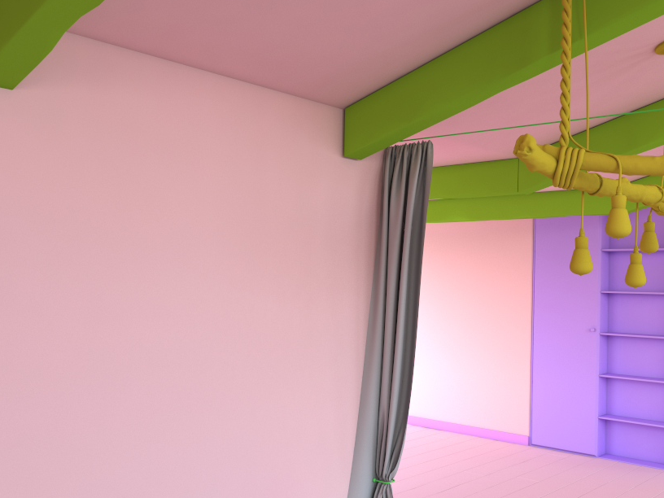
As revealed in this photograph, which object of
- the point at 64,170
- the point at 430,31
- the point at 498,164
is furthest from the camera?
the point at 498,164

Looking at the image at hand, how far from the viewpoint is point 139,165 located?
3225mm

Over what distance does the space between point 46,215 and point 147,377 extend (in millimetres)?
835

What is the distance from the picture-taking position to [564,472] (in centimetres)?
729

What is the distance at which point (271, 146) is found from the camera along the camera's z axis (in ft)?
12.4

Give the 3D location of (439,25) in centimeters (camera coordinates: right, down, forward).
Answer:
(51, -105, 344)

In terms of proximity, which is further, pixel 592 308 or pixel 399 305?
pixel 592 308

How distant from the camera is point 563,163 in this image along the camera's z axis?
2993mm

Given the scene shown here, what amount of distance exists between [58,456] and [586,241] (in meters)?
2.44

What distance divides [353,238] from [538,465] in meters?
4.57

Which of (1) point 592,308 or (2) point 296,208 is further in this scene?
(1) point 592,308

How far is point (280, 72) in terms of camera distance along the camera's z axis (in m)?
3.64

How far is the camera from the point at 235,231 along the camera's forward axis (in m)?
3.61

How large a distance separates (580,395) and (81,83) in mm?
6759

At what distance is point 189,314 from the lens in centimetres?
340

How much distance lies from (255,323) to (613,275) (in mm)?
5730

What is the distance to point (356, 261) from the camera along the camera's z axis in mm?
4263

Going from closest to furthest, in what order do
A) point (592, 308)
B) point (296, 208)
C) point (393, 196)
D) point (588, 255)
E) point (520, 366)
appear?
point (588, 255) → point (296, 208) → point (393, 196) → point (592, 308) → point (520, 366)

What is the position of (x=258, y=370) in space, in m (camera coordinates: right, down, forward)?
(-0.38, 0.63, 3.70)

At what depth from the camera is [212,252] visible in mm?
3504

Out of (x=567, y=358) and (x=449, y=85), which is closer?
(x=449, y=85)

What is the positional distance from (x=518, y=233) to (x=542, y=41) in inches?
221

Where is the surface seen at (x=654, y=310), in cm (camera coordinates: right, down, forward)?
(355, 67, 781)
